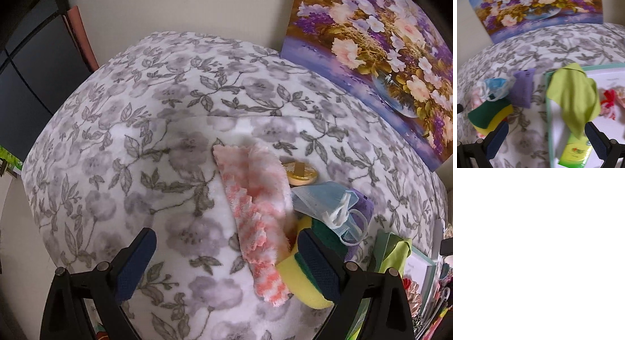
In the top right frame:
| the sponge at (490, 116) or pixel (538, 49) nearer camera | the sponge at (490, 116) |
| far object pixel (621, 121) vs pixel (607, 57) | pixel (607, 57) |
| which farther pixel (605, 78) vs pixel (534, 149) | pixel (605, 78) |
